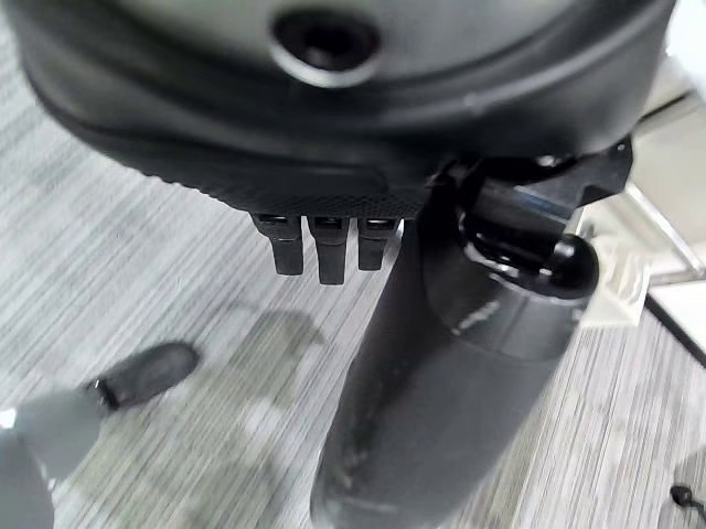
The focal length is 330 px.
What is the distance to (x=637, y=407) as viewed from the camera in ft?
2.886

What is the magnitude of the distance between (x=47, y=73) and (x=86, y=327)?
61.9 centimetres

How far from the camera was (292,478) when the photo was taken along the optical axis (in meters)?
0.587

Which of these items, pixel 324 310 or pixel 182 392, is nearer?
pixel 182 392

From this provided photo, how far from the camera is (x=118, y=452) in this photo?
50.7cm

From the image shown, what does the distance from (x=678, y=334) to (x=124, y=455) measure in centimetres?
135.9

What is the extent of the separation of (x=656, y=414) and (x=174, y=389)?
45.57 inches

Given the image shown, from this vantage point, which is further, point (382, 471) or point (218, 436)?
point (218, 436)

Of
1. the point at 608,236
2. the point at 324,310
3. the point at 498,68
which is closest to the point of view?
the point at 498,68

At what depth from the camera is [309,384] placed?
620 mm

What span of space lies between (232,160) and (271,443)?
2.046 ft

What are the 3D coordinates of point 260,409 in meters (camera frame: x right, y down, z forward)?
(-0.189, 0.229, 0.584)

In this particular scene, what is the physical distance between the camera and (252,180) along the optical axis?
6.5 centimetres

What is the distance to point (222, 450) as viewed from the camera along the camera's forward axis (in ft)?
1.817

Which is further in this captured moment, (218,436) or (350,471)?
(218,436)

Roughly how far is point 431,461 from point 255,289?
1.951 feet

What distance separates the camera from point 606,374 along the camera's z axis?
859 mm

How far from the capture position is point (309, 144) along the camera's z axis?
5.6 centimetres

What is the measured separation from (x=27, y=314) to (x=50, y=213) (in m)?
0.160

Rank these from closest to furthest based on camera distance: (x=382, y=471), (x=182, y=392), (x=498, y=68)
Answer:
1. (x=498, y=68)
2. (x=382, y=471)
3. (x=182, y=392)

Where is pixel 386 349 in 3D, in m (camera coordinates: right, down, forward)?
(0.003, 0.015, 0.069)

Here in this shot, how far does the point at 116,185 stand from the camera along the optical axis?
56.5 centimetres

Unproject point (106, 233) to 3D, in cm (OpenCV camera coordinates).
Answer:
(-43.0, -7.3, 55.0)
